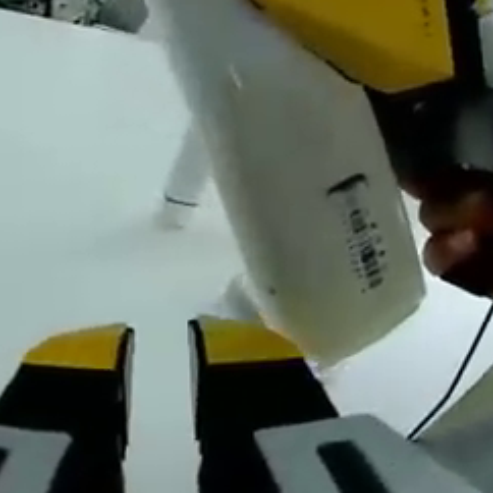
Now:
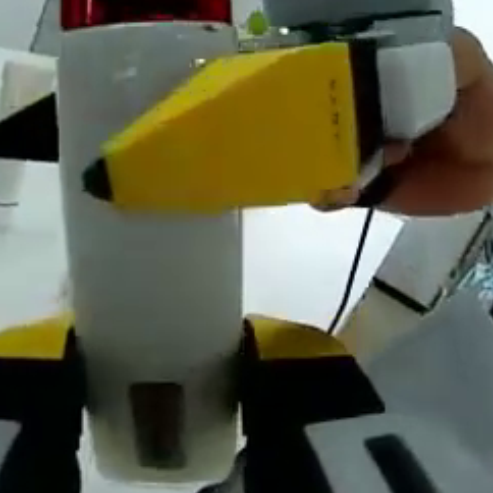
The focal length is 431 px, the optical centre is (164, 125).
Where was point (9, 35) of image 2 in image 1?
hidden
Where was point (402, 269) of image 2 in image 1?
out of view
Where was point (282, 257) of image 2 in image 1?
[437, 301]
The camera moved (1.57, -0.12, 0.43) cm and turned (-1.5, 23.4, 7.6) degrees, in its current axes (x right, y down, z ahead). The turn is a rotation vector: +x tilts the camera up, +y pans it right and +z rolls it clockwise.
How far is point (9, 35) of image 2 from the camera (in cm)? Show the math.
Match in image 1: hidden, so can't triangulate
Depth by eye ≈ 298.2 cm
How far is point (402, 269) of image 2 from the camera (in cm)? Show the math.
Match in image 1: out of view, so can't triangulate
Depth by eye ≈ 220.9 cm
